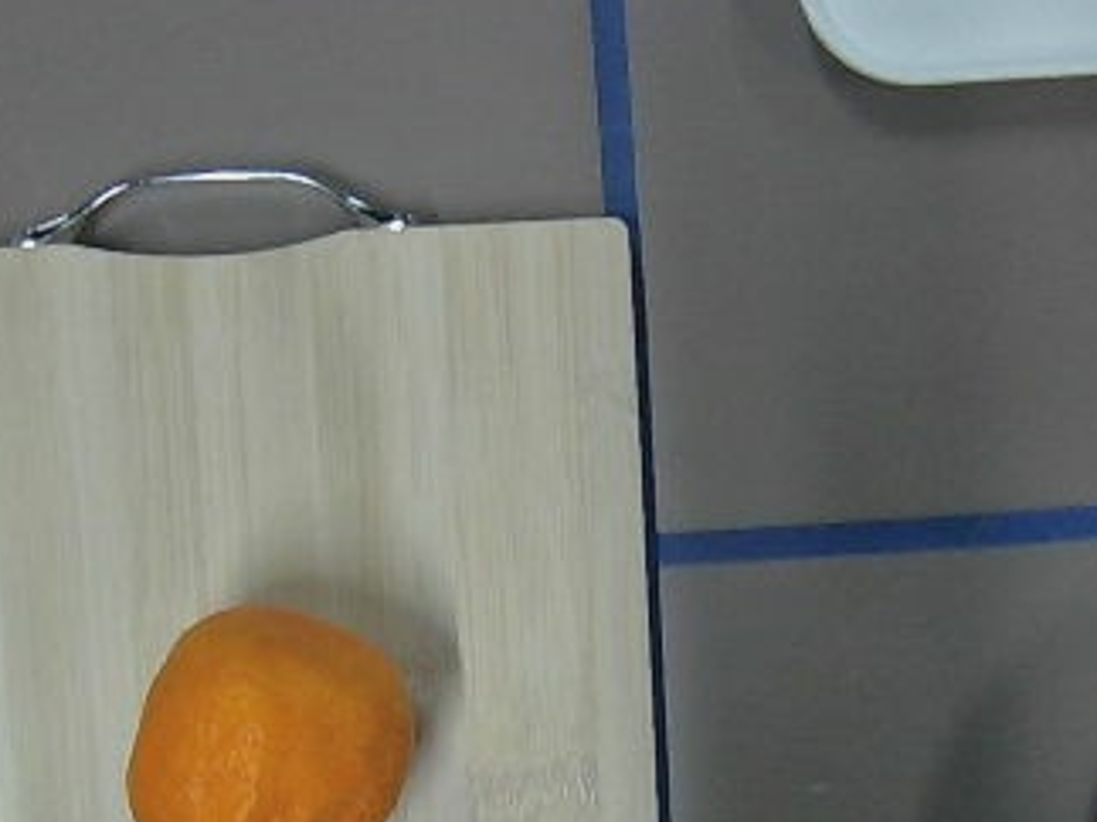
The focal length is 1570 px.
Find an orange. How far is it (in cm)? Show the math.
Position in the image: (270, 752)
Endpoints: (140, 711), (398, 797)
Size in the image = √((398 − 140)² + (797 − 711)²) = 272 px
True size ≈ 6.9 cm
Depth = focal length × true size / size in the image = 1570 × 6.9 / 272 = 39.8 cm
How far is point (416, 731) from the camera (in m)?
0.46
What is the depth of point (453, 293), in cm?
44.6
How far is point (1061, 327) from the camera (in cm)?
45.9
